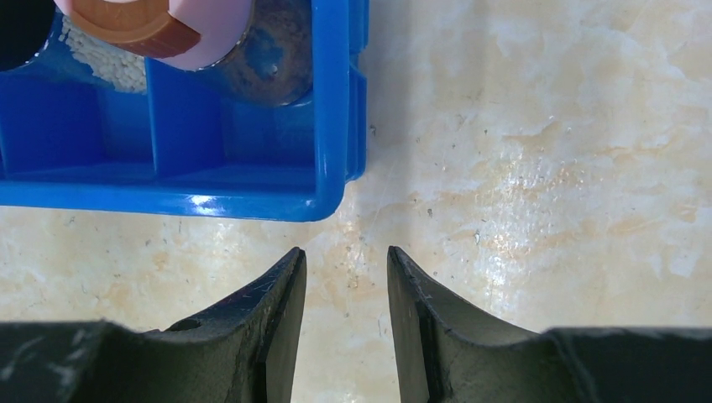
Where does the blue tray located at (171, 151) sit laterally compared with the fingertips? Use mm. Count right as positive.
-82

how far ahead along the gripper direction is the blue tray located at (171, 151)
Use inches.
1.9

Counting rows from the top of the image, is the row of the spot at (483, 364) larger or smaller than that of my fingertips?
larger

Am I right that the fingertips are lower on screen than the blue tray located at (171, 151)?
yes

